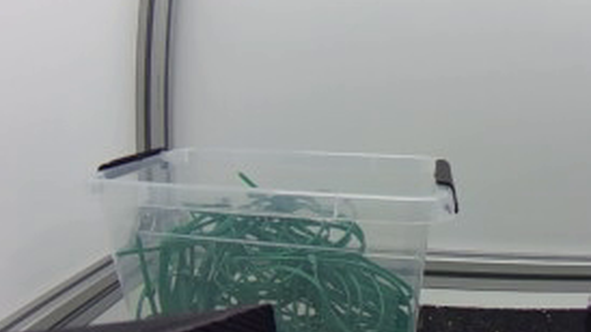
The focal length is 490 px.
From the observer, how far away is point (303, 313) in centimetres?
33.6

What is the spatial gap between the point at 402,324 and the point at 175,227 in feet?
0.57

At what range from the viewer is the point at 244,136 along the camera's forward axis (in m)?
0.66

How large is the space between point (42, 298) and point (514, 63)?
0.61m

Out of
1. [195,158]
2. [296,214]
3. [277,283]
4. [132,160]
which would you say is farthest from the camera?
[195,158]

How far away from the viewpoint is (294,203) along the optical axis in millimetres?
305

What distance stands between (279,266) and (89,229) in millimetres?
335

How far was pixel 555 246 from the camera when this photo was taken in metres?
0.57

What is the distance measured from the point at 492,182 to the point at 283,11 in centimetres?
35.1

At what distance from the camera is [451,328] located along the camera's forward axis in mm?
441

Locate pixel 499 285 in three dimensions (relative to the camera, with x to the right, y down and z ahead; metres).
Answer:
(0.248, 0.150, 0.554)

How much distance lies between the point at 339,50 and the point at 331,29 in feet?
0.10

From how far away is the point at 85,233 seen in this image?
1.816 feet

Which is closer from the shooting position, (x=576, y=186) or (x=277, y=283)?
(x=277, y=283)

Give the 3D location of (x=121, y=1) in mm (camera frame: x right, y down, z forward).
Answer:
(-236, -209, 588)

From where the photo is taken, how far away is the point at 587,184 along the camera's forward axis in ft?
1.80

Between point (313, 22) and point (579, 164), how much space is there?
1.281ft

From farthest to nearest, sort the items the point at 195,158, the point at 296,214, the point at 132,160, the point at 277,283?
1. the point at 195,158
2. the point at 132,160
3. the point at 277,283
4. the point at 296,214

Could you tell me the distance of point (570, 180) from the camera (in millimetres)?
554

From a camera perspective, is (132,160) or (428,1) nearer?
(132,160)

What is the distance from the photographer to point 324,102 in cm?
62.7

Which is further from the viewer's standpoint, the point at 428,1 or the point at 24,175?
the point at 428,1

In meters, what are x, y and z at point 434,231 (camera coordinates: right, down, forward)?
(0.179, 0.086, 0.613)
